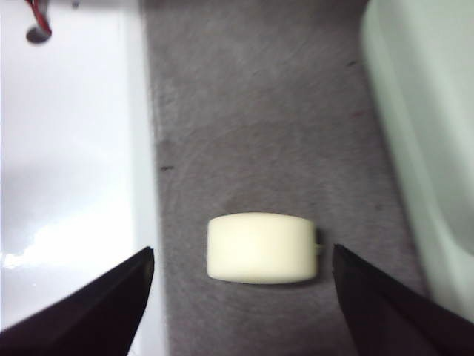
[INFO] fingertips → the smooth bun located at column 261, row 246: 4.7cm
